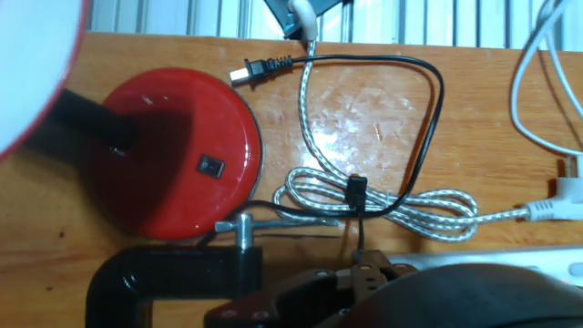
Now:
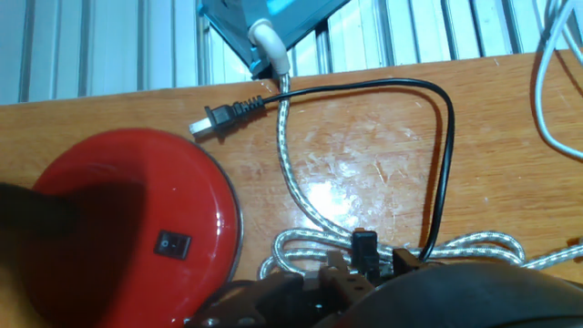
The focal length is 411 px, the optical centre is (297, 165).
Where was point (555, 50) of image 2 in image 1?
[538, 50]
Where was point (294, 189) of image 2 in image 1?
[308, 137]
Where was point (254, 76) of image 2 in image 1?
[286, 37]
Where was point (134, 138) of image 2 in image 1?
[185, 78]
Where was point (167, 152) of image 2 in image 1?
[210, 93]
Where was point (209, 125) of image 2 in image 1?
[246, 75]
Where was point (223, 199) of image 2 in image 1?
[251, 137]
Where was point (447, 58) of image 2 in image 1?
[449, 43]
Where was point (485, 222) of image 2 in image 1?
[453, 182]
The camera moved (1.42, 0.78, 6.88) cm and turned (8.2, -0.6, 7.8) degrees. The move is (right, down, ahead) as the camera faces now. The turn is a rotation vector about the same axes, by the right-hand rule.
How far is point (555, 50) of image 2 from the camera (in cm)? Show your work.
Match in image 1: (538, 50)
Lens distortion: small
With the camera's turn undone = (538, 50) rotated by (-8.2, 0.6, -7.8) degrees = (522, 80)
Parallax in x = 522 - 555 = -33 px
Pixels from centre = 522 - 297 = 225 px
Depth = (focal length * move right - pixels from centre * move ahead) / parallax = (411 * 1.42 - 225 * 6.88) / (-33) = (583.62 - 1548) / (-33) = -964.38 / (-33) = 29.2 cm
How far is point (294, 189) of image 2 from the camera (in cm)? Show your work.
Match in image 1: (308, 137)
Lens distortion: small
With the camera's turn undone = (308, 137) rotated by (-8.2, 0.6, -7.8) degrees = (312, 194)
Parallax in x = 312 - 294 = 18 px
Pixels from centre = 312 - 297 = 15 px
Depth = (focal length * move right - pixels from centre * move ahead) / parallax = (411 * 1.42 - 15 * 6.88) / 18 = (583.62 - 103.2) / 18 = 480.42 / 18 = 26.7 cm
